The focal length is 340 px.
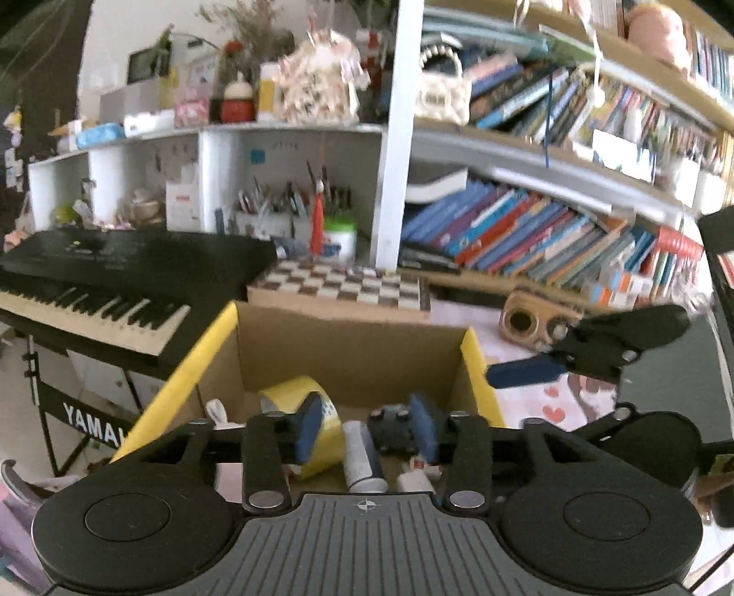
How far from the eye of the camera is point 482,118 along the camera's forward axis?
53.2 cm

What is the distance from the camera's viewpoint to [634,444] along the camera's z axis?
0.095 meters

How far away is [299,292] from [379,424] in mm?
269

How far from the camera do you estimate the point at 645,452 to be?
0.089m

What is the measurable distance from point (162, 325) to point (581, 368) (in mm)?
509

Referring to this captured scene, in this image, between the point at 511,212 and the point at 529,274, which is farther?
the point at 529,274

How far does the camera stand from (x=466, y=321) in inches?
22.79

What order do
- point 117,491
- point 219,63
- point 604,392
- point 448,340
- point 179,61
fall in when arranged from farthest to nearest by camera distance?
point 179,61 → point 219,63 → point 604,392 → point 448,340 → point 117,491

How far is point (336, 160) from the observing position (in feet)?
2.615

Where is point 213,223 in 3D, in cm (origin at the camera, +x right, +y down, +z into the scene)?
(-36.1, -21.8, 72.0)

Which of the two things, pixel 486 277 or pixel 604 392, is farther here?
pixel 486 277

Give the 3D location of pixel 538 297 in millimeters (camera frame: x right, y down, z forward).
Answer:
(264, -29, 486)

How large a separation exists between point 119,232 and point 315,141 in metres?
0.549

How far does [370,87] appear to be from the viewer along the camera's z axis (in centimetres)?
52.6

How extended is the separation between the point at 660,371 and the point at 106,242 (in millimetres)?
919

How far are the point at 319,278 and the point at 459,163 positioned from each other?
1.494ft

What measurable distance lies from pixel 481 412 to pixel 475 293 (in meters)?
0.459

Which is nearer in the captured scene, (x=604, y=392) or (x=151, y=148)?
(x=604, y=392)

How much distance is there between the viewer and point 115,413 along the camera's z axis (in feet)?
3.299

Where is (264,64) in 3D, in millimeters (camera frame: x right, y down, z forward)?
(-199, -485, 505)

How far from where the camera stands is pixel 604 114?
0.495 m

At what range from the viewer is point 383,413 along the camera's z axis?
0.311 metres

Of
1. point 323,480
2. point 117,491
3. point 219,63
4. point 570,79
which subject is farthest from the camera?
point 219,63
